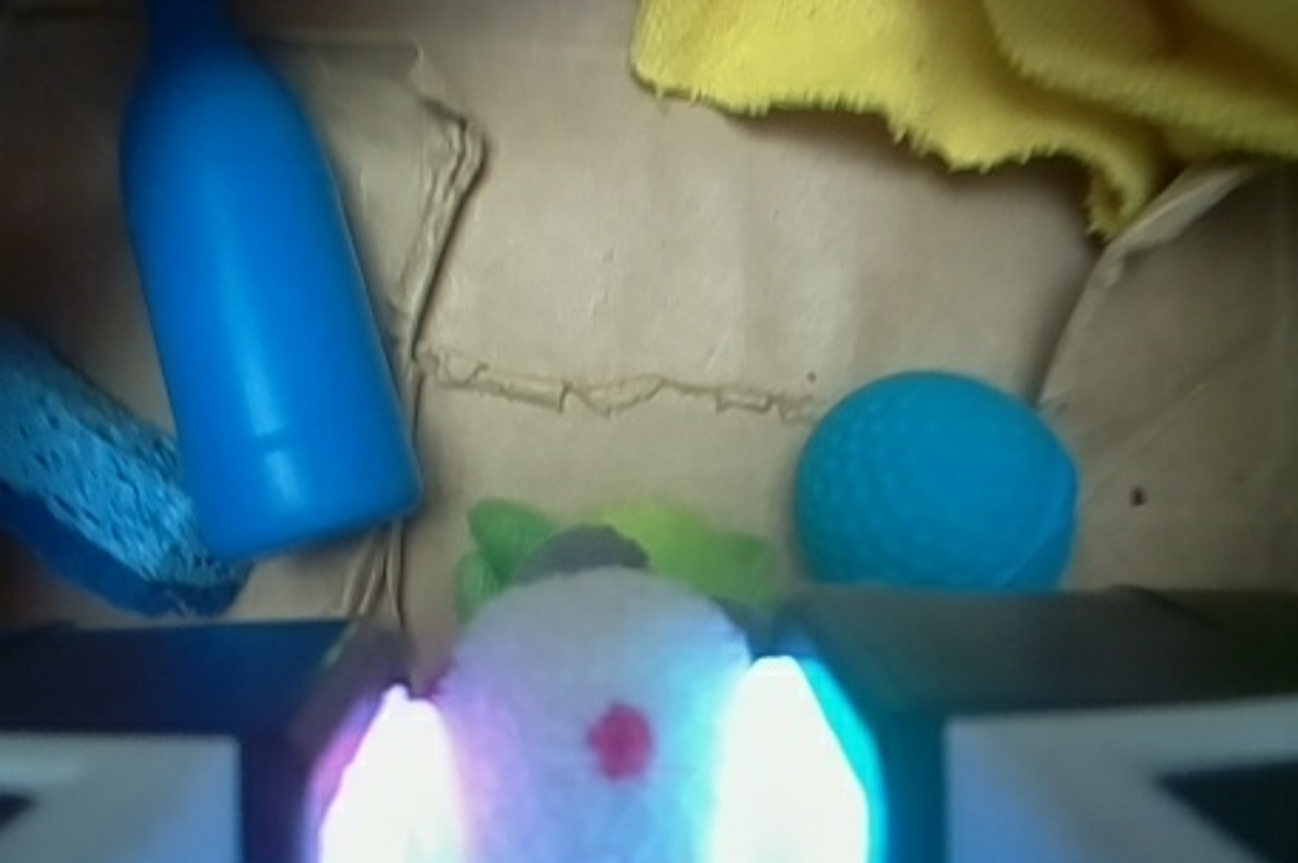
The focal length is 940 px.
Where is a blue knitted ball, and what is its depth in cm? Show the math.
Pixel: (938, 484)
Endpoints: (796, 481), (1077, 481)
Apparent size = 1077 − 796 = 281 px
Actual size ≈ 3.9 cm
Distance from the camera = focal length × actual size / apparent size = 940 × 3.9 / 281 = 13.0 cm
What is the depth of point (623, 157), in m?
0.169
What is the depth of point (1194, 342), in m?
0.160
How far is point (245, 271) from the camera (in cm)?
13.8
